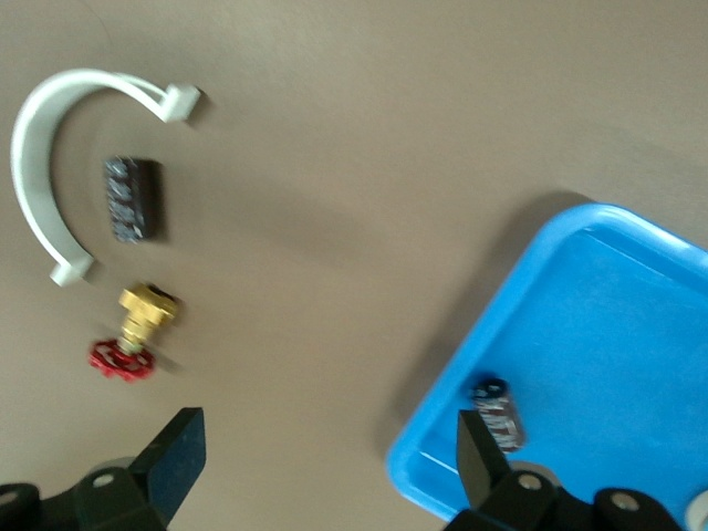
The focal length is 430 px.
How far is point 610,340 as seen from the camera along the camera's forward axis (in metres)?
0.298

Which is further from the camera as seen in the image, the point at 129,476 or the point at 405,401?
the point at 405,401

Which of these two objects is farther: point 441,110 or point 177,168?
point 177,168

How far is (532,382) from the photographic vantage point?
1.045 feet

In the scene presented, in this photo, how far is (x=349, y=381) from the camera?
0.351m

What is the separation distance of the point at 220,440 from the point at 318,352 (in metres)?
0.141

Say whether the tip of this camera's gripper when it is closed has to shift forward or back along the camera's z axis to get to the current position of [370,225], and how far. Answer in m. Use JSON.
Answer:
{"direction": "forward", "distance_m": 0.146}

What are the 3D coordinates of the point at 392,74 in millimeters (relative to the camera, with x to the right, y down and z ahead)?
(22, -127, 278)

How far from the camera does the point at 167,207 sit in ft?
1.107

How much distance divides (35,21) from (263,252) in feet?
0.777

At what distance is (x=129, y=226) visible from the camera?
318mm

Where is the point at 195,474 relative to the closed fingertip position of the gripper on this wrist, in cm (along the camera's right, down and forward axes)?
(-4.4, 0.6, -2.2)

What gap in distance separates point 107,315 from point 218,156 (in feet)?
0.606

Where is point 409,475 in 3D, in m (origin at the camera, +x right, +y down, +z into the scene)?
(0.041, 0.159, 0.332)

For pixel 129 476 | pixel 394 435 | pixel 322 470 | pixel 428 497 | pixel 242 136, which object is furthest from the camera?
pixel 322 470

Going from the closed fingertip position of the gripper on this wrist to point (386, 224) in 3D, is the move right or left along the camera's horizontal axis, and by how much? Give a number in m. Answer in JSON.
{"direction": "right", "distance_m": 0.031}

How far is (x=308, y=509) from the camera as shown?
40.1 centimetres

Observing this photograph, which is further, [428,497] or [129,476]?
[428,497]

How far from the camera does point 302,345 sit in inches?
13.77

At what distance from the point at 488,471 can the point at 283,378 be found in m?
0.270

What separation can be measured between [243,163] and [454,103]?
154mm

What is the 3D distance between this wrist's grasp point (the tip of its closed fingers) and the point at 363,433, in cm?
21.4

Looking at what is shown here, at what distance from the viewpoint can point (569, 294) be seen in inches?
11.61

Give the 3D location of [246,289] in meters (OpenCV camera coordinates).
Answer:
(-0.090, 0.015, 0.345)

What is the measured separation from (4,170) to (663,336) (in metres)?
0.527

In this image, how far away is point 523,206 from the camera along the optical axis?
28.6cm

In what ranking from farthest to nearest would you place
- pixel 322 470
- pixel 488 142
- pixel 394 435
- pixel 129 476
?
1. pixel 322 470
2. pixel 394 435
3. pixel 488 142
4. pixel 129 476
